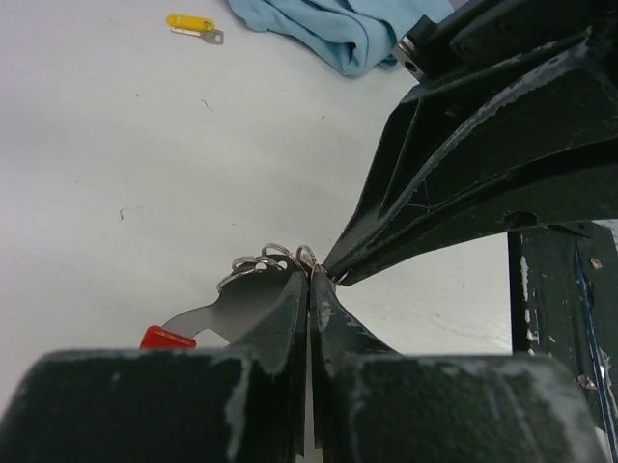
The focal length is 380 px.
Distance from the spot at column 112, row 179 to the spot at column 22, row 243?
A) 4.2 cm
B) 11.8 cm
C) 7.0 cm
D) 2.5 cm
C)
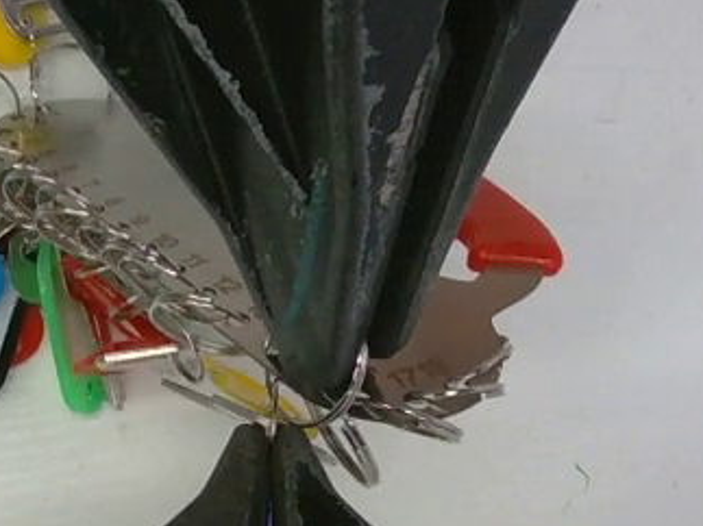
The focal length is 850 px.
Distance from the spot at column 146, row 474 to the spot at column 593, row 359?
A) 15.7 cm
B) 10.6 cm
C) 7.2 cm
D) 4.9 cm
A)
